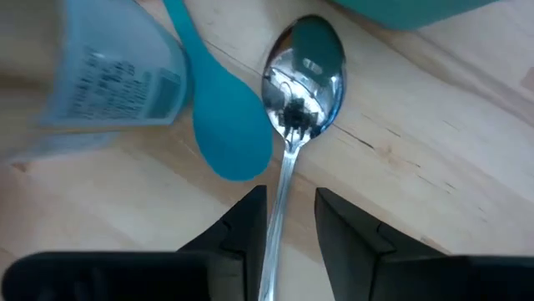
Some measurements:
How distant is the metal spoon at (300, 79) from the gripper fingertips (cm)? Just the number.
5.7
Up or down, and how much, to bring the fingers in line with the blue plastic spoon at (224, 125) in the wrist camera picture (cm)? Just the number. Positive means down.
-2.1
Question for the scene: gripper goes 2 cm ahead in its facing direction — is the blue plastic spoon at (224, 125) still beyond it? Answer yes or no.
Yes.
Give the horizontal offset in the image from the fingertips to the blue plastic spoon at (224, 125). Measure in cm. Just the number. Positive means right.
-3.2
